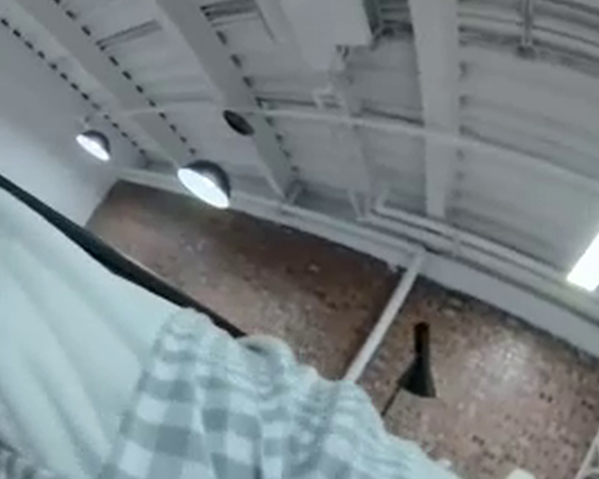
Pixel 519,306 lies at roughly 274 centimetres from the camera.
The direct distance between pixel 363,257 and pixel 368,311 works out to 60 centimetres.
Between pixel 260,205 and pixel 363,257, the nearer to the camera turns out to be pixel 363,257.
Measured from the camera, pixel 66,59 is 416 centimetres away.
Pixel 519,306 and pixel 260,205 are 306 centimetres apart.
From the lens, pixel 480,226 is about 308 centimetres away.
The camera is separated from pixel 230,223 by 444 centimetres.
Pixel 368,311 is at a depth of 320 centimetres.
